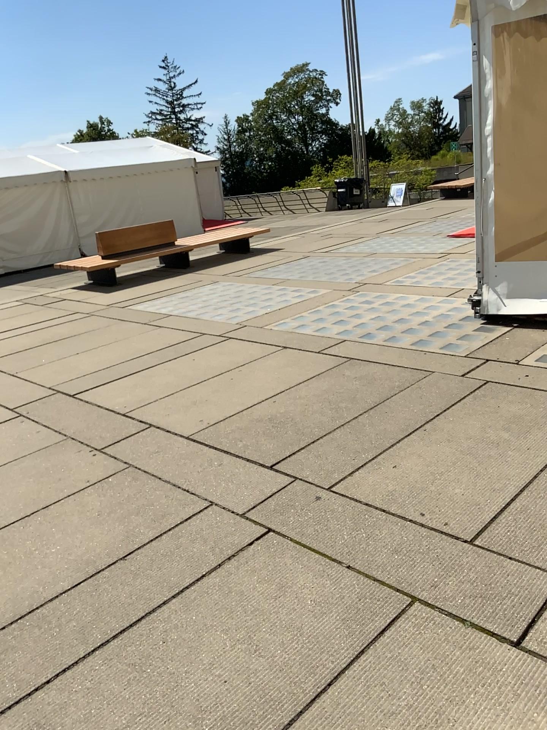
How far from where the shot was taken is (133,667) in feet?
6.68

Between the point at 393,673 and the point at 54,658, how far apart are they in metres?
1.16

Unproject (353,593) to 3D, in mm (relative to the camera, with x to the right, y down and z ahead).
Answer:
(301, 875, 2262)

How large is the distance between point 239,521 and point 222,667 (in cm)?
86

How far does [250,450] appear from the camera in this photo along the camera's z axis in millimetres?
3482

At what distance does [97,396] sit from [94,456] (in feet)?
3.68

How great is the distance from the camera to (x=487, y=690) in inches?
70.8

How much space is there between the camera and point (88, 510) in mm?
3074

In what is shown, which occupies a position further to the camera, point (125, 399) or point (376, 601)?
point (125, 399)

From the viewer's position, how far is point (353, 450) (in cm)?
334

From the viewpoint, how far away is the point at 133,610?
91.0 inches

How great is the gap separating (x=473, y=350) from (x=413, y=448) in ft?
5.56

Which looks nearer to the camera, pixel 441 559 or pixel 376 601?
pixel 376 601

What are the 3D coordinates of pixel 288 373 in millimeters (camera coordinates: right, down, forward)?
(120, 128, 4719)

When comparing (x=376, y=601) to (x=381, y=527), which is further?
(x=381, y=527)

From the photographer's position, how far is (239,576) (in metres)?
2.44

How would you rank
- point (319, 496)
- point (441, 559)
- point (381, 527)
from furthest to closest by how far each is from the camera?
point (319, 496), point (381, 527), point (441, 559)

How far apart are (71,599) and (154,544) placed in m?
0.42

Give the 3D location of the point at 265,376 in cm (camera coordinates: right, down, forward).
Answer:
(-6, 15, 472)

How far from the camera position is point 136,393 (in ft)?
15.4

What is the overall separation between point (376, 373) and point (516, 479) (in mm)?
1727

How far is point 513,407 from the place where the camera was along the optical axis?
11.9ft

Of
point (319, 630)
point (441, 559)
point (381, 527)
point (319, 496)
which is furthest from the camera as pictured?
point (319, 496)
